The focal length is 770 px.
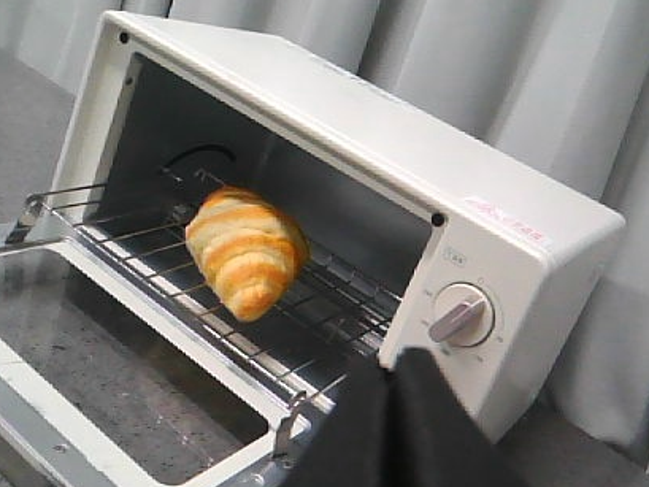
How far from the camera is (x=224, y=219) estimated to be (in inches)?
21.07

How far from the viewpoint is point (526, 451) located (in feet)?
2.10

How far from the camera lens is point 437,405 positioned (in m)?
0.09

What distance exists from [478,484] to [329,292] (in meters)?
0.60

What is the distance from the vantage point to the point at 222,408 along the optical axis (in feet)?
1.78

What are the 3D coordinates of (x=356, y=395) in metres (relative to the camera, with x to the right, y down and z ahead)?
(0.004, 0.019, 0.098)

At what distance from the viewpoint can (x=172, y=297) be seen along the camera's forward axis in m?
0.57

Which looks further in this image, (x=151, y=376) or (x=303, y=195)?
(x=303, y=195)

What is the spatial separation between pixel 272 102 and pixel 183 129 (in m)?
0.17

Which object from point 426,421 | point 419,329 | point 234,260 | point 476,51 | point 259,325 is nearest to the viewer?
point 426,421

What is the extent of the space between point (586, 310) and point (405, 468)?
68.3 cm

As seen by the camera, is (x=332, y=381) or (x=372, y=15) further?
(x=372, y=15)

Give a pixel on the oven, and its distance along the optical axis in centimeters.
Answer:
[516,248], 42.3 centimeters

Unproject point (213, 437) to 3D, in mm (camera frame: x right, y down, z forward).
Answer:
(-70, 123, 515)

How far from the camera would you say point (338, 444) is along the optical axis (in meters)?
0.09

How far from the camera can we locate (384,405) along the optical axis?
9.5 cm

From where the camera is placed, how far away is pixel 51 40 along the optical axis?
3.324 ft

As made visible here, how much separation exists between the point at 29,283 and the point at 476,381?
1.115 feet
